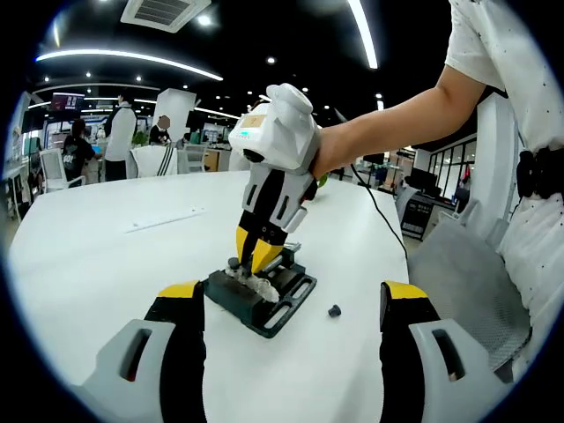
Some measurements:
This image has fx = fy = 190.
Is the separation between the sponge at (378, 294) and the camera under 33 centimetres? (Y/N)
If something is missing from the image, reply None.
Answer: None
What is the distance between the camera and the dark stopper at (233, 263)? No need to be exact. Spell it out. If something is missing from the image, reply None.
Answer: Twenty-three centimetres
